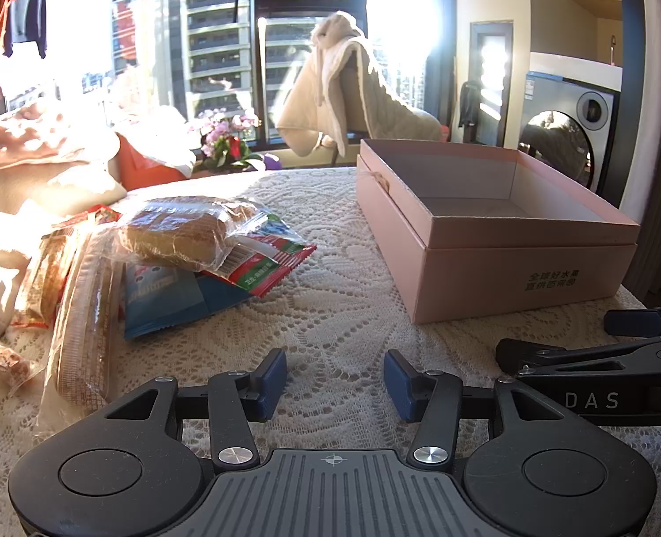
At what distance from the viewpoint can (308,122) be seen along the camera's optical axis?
1.70 m

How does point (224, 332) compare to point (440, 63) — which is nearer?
point (224, 332)

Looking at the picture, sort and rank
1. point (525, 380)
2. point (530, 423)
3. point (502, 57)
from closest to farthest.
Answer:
point (530, 423) < point (525, 380) < point (502, 57)

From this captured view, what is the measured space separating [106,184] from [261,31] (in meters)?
1.85

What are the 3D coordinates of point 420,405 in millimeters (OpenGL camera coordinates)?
(28, -42, -93)

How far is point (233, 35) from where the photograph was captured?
1839 mm

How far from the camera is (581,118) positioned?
1062mm

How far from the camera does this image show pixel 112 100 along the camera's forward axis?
6.672 feet

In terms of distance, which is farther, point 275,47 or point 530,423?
point 275,47

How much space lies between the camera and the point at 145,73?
2044 mm

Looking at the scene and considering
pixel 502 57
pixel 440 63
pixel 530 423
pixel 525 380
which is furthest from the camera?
pixel 440 63

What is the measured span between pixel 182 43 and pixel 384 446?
2.71 m

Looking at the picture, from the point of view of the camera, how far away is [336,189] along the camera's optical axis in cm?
37.3

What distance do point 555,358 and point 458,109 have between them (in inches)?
93.00

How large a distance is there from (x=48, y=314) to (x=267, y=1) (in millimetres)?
2111

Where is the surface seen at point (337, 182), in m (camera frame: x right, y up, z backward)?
(0.008, 0.105, -0.396)

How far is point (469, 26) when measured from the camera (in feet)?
5.37

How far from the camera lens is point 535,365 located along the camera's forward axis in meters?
0.12

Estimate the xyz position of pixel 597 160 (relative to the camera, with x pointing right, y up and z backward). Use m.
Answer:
(1.167, 0.487, -1.043)

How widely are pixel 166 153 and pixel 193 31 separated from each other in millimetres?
1197

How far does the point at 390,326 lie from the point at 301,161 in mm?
1974

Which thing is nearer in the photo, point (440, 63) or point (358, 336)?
point (358, 336)

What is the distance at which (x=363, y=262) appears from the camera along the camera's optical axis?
0.24 meters
